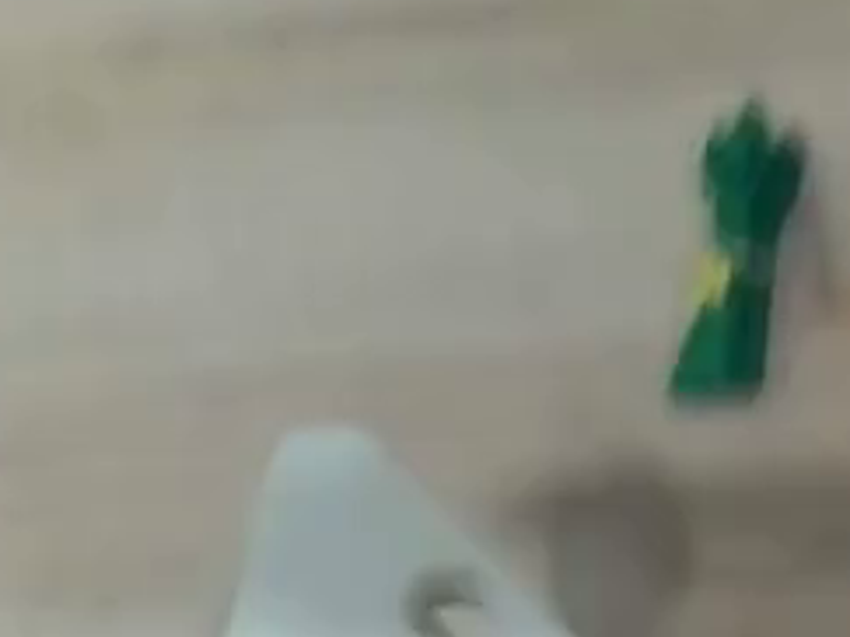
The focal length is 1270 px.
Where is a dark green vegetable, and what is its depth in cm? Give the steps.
Position in the image: (729, 299)
Edges: (718, 402), (761, 104)
Size in pixels = sqrt((761 - 718)^2 + (402 - 104)^2) = 301 px
Physical size: about 10.7 cm
Depth = focal length * physical size / size in pixels = 1270 * 10.7 / 301 = 45.1 cm
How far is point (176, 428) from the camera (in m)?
0.447
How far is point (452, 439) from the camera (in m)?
0.433
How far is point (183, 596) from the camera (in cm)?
43.0
